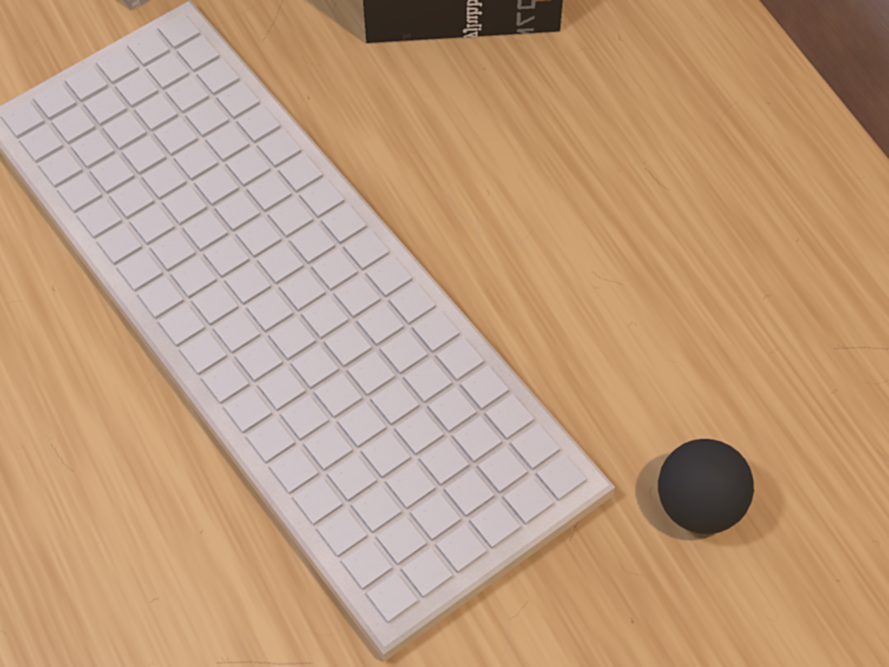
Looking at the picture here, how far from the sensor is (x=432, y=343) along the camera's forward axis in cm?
77.0

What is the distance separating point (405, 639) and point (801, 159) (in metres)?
0.329

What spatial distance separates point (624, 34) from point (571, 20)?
0.030m

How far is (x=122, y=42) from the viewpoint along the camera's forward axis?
2.829 ft

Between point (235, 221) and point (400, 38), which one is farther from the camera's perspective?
point (400, 38)

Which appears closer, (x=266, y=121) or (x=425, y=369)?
(x=425, y=369)

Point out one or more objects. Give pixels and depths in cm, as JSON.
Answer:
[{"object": "keyboard", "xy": [298, 326], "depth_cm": 77.5}]

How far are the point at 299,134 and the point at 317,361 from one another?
0.440 feet

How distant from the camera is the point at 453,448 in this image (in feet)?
2.441

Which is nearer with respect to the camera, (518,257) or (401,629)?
(401,629)

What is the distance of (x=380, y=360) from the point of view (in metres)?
0.766

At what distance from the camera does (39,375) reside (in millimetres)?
783

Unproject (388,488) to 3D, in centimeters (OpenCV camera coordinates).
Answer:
(-2.5, 7.0, 73.8)

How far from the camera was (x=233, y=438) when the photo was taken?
2.462 feet

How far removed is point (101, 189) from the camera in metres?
0.817

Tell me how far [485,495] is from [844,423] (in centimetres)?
17.6

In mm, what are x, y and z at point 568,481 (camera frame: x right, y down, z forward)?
(56, 67, 736)

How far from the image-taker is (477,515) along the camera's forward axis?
0.728 meters
